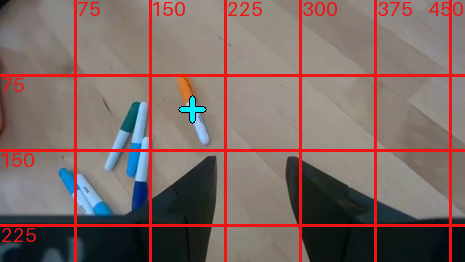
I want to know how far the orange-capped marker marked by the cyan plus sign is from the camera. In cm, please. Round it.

27 cm

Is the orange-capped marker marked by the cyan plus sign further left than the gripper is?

yes

